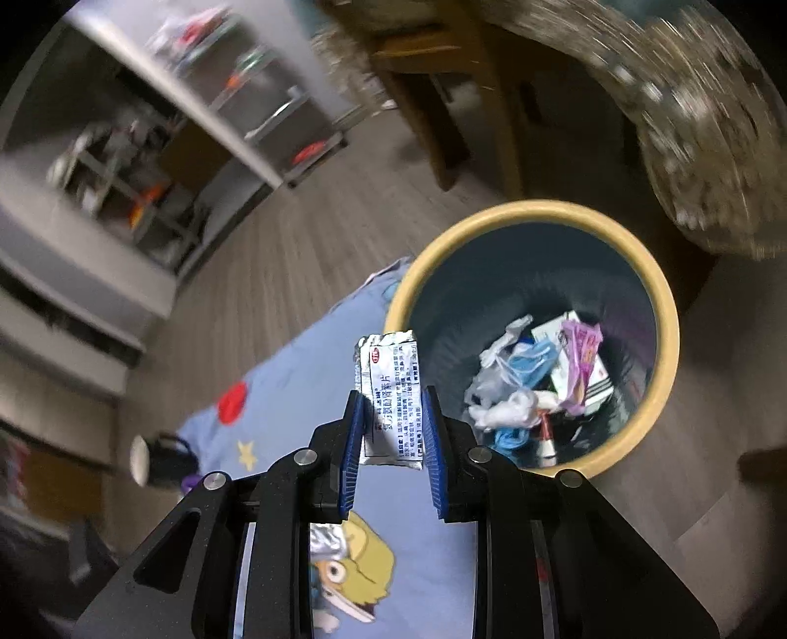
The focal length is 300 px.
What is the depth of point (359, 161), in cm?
102.9
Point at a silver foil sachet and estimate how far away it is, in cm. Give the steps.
Position in the image: (391, 398)
Endpoints: (386, 333), (392, 465)
Size in the image = √((392 − 386)² + (465 − 333)²) = 132 px
True size ≈ 5.6 cm
Distance = focal length × true size ÷ size in the image = 300 × 5.6 ÷ 132 = 12.7 cm
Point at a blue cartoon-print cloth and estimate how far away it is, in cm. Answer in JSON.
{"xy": [295, 393], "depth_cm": 35.5}
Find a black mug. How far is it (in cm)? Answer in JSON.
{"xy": [165, 459], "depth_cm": 35.2}
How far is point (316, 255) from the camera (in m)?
0.888
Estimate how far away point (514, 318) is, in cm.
41.9
